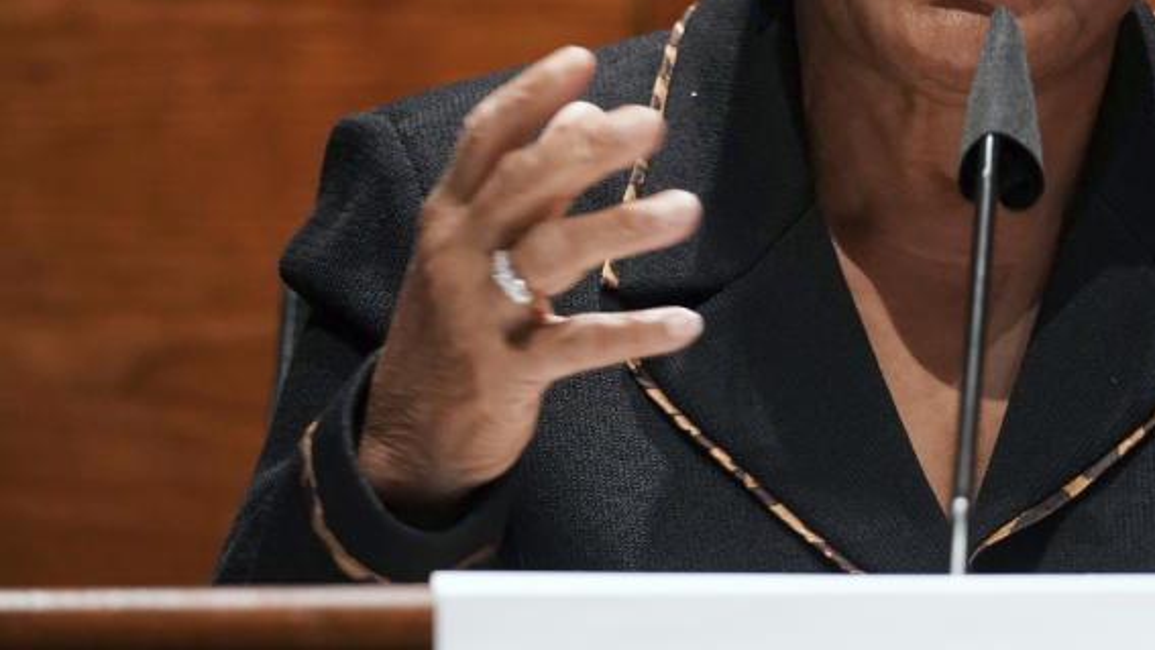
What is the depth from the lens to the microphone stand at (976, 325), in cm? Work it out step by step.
Edges: (990, 136), (957, 576)
Actual size parallel to the image plane ≈ 13.0 cm
Size in pixels = √((990 - 957)² + (576 - 136)²) = 441 px
Focal length ≈ 18030 px
Depth = focal length · actual size / size in pixels = 18030 · 13.0 / 441 = 531.5 cm
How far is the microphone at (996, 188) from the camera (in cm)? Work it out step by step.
Edges: (982, 40), (971, 556)
Actual size parallel to the image plane ≈ 15.3 cm
Size in pixels = √((982 - 971)² + (556 - 40)²) = 516 px
Depth = focal length · actual size / size in pixels = 18030 · 15.3 / 516 = 534.6 cm
